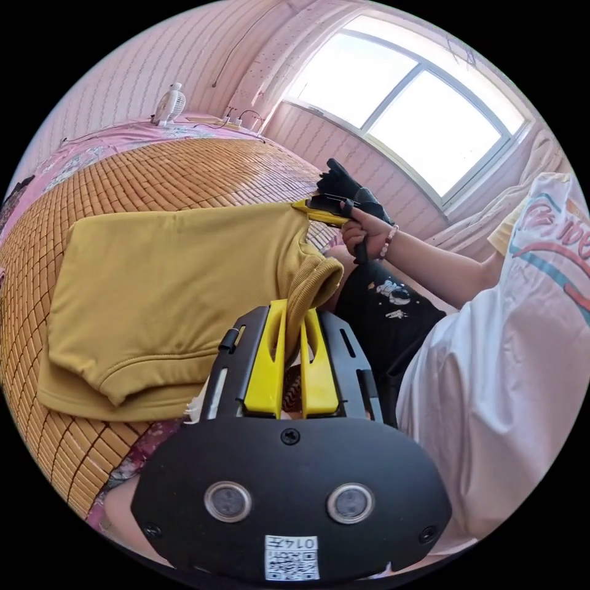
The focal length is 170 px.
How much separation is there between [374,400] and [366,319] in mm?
231

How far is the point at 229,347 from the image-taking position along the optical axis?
0.08 meters

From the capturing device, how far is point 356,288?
30.8 cm

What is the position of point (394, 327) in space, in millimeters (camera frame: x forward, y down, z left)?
(246, 41, -152)

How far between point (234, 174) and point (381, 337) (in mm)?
592

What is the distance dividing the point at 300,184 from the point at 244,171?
0.23 metres

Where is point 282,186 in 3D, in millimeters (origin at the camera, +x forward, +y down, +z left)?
(520, -395, 52)

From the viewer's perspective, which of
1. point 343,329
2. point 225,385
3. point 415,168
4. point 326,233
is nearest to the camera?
point 225,385

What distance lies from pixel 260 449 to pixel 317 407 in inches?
1.08

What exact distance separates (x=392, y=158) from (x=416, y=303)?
150.9 centimetres

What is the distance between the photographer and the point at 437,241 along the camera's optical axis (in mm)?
1057

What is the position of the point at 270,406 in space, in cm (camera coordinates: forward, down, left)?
(5.9, 4.1, 1.0)

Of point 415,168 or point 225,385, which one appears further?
point 415,168

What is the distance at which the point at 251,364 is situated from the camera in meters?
0.07

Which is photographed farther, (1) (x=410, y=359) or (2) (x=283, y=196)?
(2) (x=283, y=196)

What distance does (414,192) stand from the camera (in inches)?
41.40

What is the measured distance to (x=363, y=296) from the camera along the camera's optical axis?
29.6cm

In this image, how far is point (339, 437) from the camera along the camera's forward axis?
0.147 ft

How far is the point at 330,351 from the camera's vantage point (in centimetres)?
8.3

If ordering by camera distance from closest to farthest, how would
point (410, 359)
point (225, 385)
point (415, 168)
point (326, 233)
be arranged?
point (225, 385)
point (410, 359)
point (326, 233)
point (415, 168)

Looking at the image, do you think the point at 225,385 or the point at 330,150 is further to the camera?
the point at 330,150

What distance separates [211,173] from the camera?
388mm

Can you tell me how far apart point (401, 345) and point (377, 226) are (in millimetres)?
202
